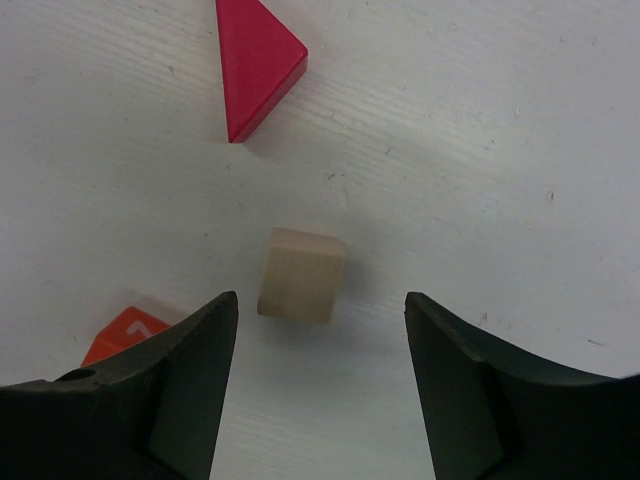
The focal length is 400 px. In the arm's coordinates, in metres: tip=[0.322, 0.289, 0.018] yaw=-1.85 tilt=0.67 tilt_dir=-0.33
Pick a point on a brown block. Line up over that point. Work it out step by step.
Brown block: at (305, 262)
Where the gripper would land: (324, 293)
Gap right in the image ~ -0.006 m
Gap up in the image ~ 0.012 m
Image right, in the arm's axes = (cos(yaw), sin(yaw)) = (cos(-1.85), sin(-1.85)) = (-0.276, -0.961)
Image up, in the arm's axes = (-sin(yaw), cos(yaw)) = (0.961, -0.276)
Move = gap right * image right + gap up * image up = -0.006 * (-0.276, -0.961) + 0.012 * (0.961, -0.276) = (0.013, 0.002) m
Goal = tip + move = (0.322, 0.289) + (0.013, 0.002) = (0.335, 0.291) m
Length of the move = sqrt(0.013**2 + 0.002**2) = 0.013 m
Already lined up (within 0.02 m)? 0.013 < 0.02, so yes
